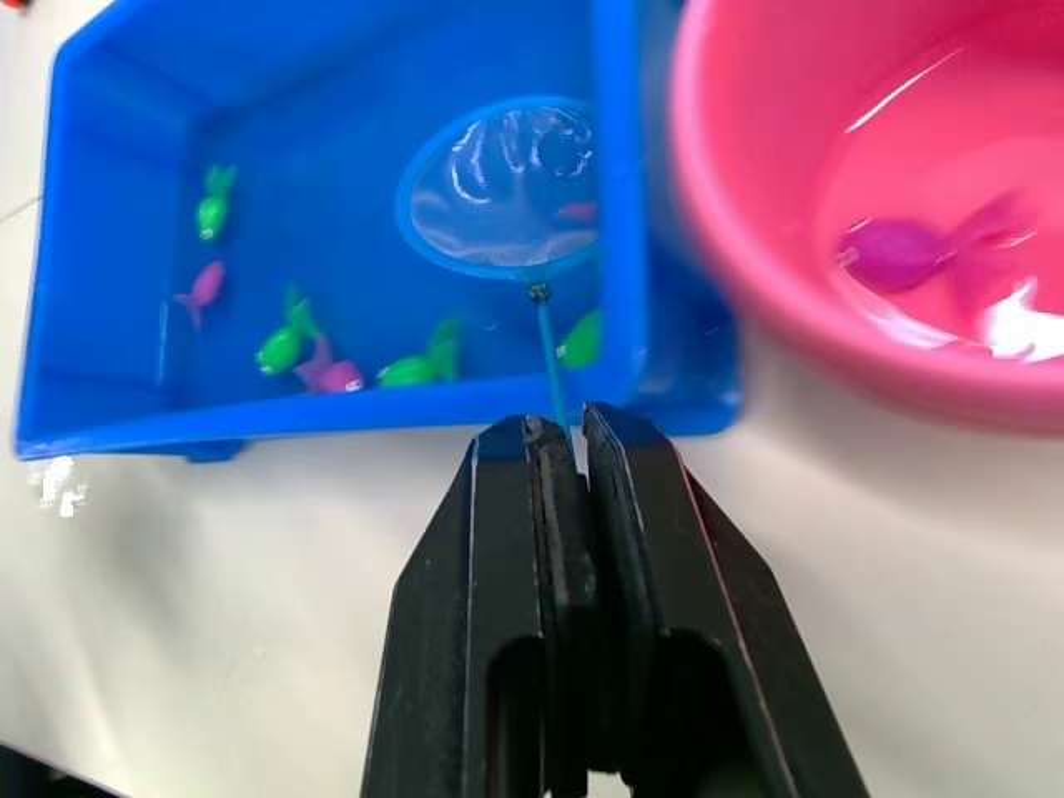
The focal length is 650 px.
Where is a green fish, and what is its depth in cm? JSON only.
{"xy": [211, 215], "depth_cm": 31.0}
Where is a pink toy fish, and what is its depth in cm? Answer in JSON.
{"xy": [208, 283], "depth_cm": 30.7}
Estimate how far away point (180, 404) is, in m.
0.308
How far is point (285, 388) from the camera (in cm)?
27.4
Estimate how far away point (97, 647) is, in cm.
34.5
